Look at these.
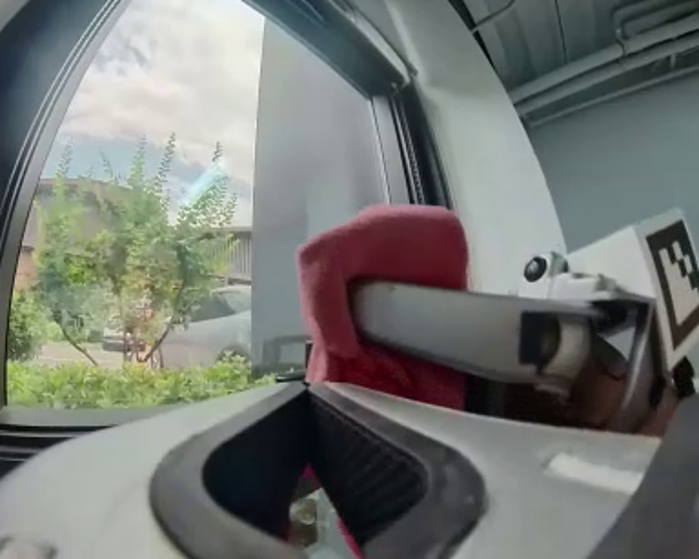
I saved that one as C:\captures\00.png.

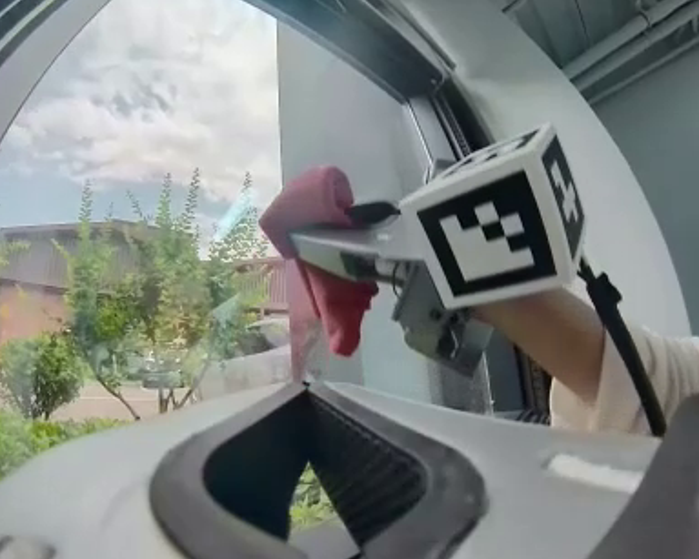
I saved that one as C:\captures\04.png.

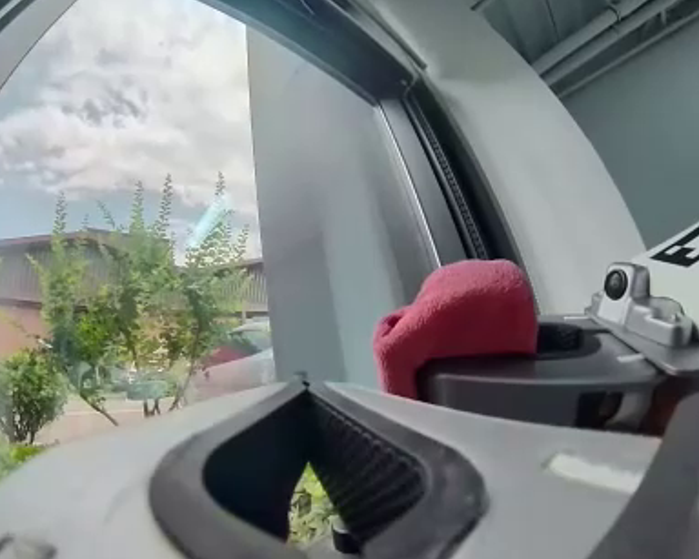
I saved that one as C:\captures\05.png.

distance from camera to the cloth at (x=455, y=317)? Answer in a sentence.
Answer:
In this image, the depth of the cloth at (x=455, y=317) is roughly 11.0cm.
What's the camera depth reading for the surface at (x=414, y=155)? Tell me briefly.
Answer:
The surface at (x=414, y=155) sits 59.8cm from the camera.
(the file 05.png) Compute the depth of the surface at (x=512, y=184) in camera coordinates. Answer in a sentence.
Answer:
Relative to the camera, the surface at (x=512, y=184) sits at a depth of 52.5cm.
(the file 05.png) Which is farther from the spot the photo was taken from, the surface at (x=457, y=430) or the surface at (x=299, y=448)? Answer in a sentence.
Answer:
As for the surface at (x=457, y=430) and the surface at (x=299, y=448), the farther away is the surface at (x=299, y=448).
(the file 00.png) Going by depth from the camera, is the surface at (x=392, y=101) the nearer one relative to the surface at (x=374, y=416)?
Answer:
No.
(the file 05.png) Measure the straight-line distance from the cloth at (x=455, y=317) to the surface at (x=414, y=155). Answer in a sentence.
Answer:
The distance from the cloth at (x=455, y=317) to the surface at (x=414, y=155) is 58.3cm.
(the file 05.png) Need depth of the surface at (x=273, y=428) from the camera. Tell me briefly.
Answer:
The surface at (x=273, y=428) lies at roughly 8.6cm from the camera.
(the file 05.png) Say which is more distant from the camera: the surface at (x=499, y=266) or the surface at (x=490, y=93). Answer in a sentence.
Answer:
Comparing the surface at (x=499, y=266) with the surface at (x=490, y=93), the object at greater depth is the surface at (x=490, y=93).
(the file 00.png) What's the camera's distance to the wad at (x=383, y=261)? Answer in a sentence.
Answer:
Seen from the camera, the wad at (x=383, y=261) lies at a depth of 10.9cm.
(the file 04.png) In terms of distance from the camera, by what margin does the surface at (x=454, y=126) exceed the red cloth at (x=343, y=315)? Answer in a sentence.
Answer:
The range offset of the surface at (x=454, y=126) beyond the red cloth at (x=343, y=315) is 31.8cm.
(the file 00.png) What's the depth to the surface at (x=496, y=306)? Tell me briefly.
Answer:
The surface at (x=496, y=306) is at a depth of 9.4cm.
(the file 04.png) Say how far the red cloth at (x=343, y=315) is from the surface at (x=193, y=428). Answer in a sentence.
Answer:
The straight-line distance between the red cloth at (x=343, y=315) and the surface at (x=193, y=428) is 19.6cm.
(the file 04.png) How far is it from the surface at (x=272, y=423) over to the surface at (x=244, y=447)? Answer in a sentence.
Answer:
A straight line from the surface at (x=272, y=423) to the surface at (x=244, y=447) would be 1.4cm long.
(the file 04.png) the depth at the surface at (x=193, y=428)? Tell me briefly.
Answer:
From the lens, the surface at (x=193, y=428) is about 6.9cm away.
